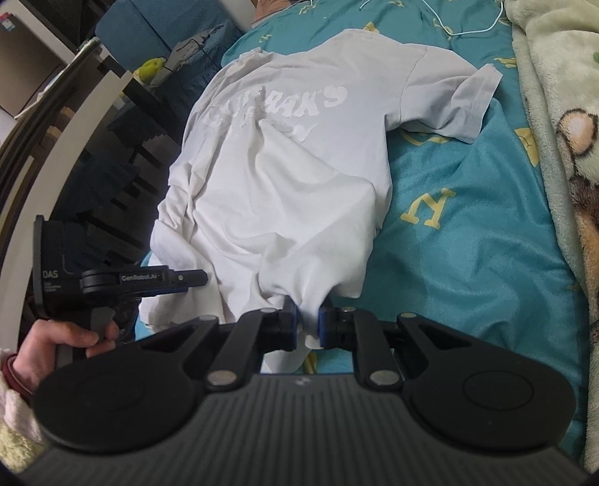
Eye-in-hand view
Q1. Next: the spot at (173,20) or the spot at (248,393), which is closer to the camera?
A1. spot at (248,393)

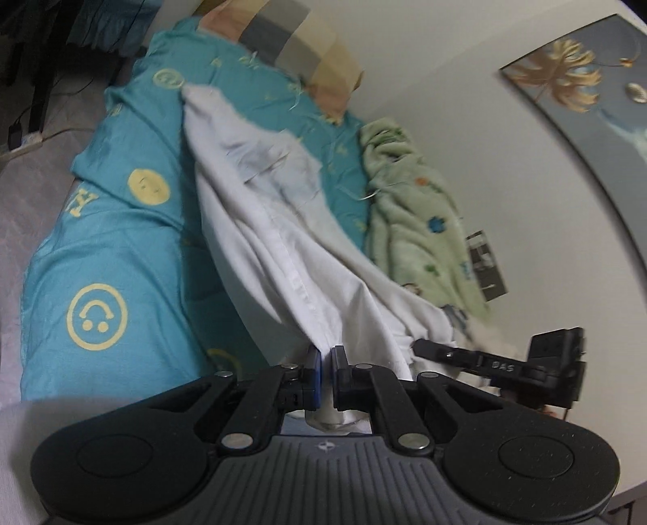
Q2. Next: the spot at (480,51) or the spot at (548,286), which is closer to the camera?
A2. spot at (548,286)

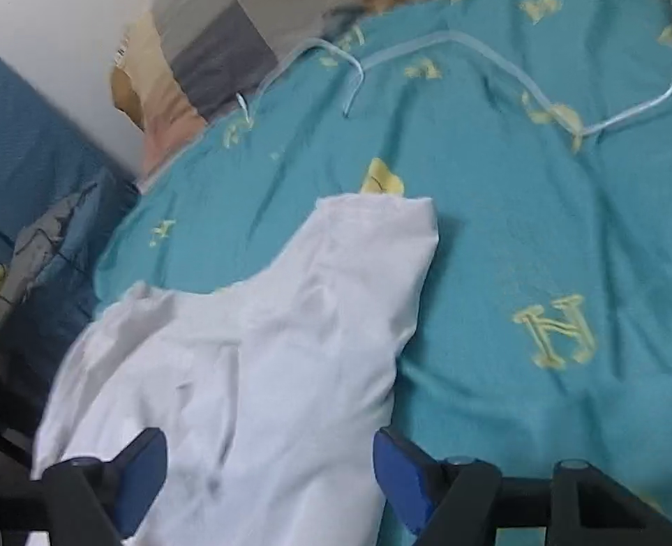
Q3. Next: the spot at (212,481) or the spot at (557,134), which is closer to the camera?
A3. spot at (212,481)

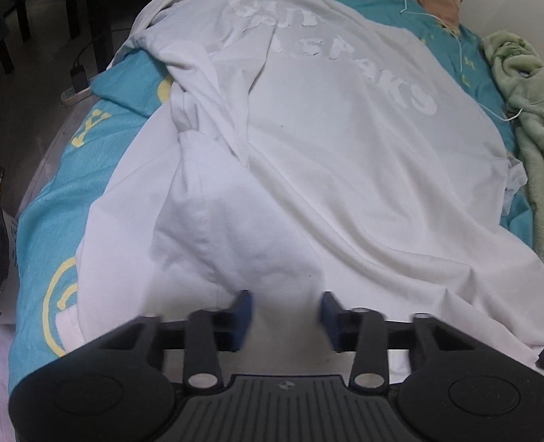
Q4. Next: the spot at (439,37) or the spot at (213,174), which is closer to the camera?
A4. spot at (213,174)

